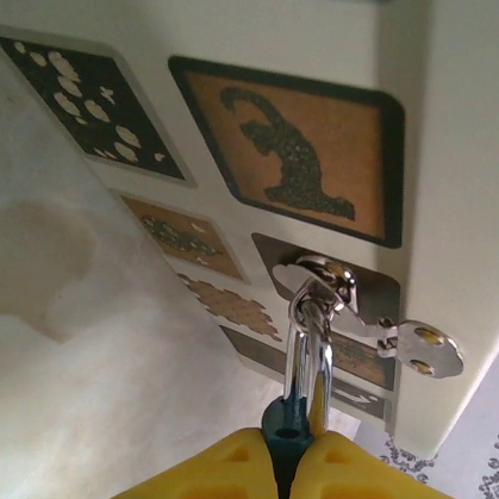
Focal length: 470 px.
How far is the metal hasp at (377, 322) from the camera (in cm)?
9.2
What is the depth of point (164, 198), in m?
0.089
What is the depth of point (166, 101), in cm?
6.2
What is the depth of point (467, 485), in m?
0.626
